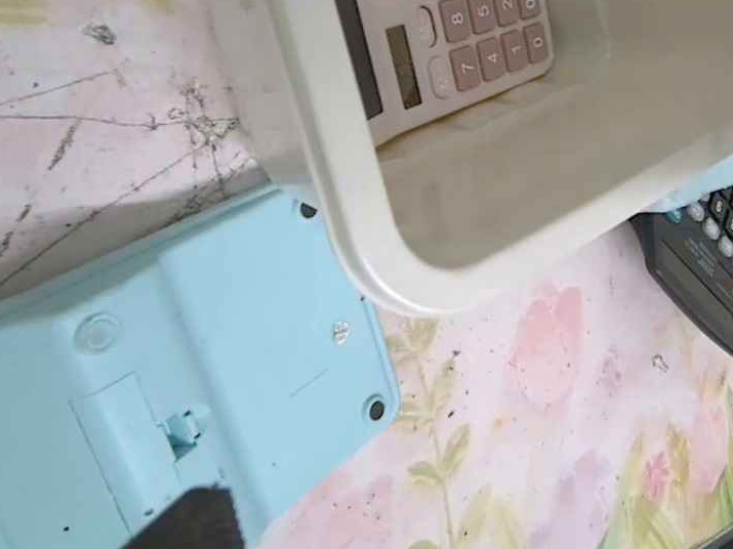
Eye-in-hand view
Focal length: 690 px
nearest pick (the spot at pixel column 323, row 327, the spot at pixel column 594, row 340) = spot at pixel column 323, row 327
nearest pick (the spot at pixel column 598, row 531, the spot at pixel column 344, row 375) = spot at pixel column 344, row 375
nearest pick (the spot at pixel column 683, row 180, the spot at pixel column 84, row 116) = spot at pixel column 683, row 180
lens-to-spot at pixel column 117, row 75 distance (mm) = 280
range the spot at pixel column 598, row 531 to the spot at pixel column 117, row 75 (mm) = 357
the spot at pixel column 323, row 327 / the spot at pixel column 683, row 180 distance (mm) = 163
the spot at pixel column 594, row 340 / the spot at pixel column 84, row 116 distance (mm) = 286
